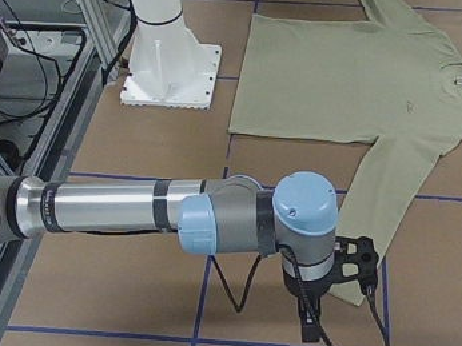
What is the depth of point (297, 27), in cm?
162.5
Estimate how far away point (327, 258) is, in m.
0.646
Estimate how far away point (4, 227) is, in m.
0.709
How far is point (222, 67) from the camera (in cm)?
150.8
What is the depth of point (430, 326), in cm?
103.8
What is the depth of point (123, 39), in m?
1.372
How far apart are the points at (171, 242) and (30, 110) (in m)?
1.708
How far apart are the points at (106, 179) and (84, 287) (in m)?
0.302
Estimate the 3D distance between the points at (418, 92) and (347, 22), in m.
0.388
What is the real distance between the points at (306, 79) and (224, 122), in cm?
29.2
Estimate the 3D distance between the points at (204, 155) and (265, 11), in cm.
66.8
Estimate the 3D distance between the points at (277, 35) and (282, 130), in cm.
42.4
